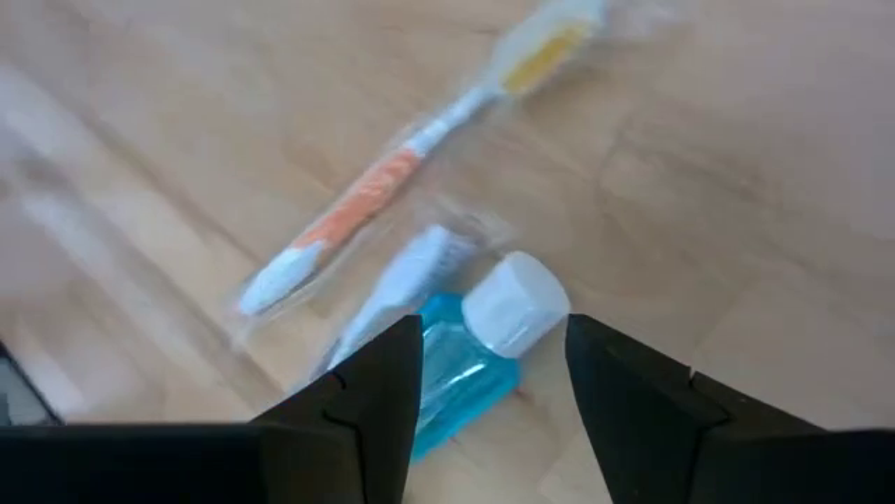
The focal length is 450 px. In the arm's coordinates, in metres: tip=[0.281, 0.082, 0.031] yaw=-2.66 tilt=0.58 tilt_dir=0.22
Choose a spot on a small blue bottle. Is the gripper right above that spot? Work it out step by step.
Small blue bottle: at (485, 326)
Going straight down, the gripper lands at: (532, 305)
Error right in the picture ≈ -0.012 m
Error up in the picture ≈ -0.008 m
Picture right, in the arm's axes = (cos(yaw), sin(yaw)) = (cos(-2.66), sin(-2.66)) = (-0.886, -0.463)
Picture up, in the arm's axes = (-sin(yaw), cos(yaw)) = (0.463, -0.886)
Move = error right × picture right + error up × picture up = -0.012 × (-0.886, -0.463) + (-0.008) × (0.463, -0.886) = (0.007, 0.013) m
New position = tip + move = (0.281, 0.082) + (0.007, 0.013) = (0.288, 0.095) m
Length of the move = √(0.007² + 0.013²) = 0.015 m
Lined up (within 0.02 m)? 0.015 < 0.02, so yes
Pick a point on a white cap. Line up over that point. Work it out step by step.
White cap: at (518, 301)
Going straight down, the gripper lands at: (532, 305)
Error right in the picture ≈ -0.004 m
Error up in the picture ≈ 0.001 m
Picture right, in the arm's axes = (cos(yaw), sin(yaw)) = (cos(-2.66), sin(-2.66)) = (-0.886, -0.463)
Picture up, in the arm's axes = (-sin(yaw), cos(yaw)) = (0.463, -0.886)
Move = error right × picture right + error up × picture up = -0.004 × (-0.886, -0.463) + 0.001 × (0.463, -0.886) = (0.004, 0.001) m
New position = tip + move = (0.281, 0.082) + (0.004, 0.001) = (0.285, 0.083) m
Length of the move = √(0.004² + 0.001²) = 0.004 m
Lined up before moving (within 0.02 m)? 0.004 < 0.02, so yes
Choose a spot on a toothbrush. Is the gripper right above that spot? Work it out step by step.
Toothbrush: at (536, 48)
Going straight down, the gripper lands at: (532, 305)
Error right in the picture ≈ -0.006 m
Error up in the picture ≈ 0.071 m
Picture right, in the arm's axes = (cos(yaw), sin(yaw)) = (cos(-2.66), sin(-2.66)) = (-0.886, -0.463)
Picture up, in the arm's axes = (-sin(yaw), cos(yaw)) = (0.463, -0.886)
Move = error right × picture right + error up × picture up = -0.006 × (-0.886, -0.463) + 0.071 × (0.463, -0.886) = (0.038, -0.060) m
New position = tip + move = (0.281, 0.082) + (0.038, -0.060) = (0.319, 0.022) m
Length of the move = √(0.038² + (-0.060)²) = 0.071 m
Lined up (within 0.02 m)? 0.071 ≥ 0.02, so no
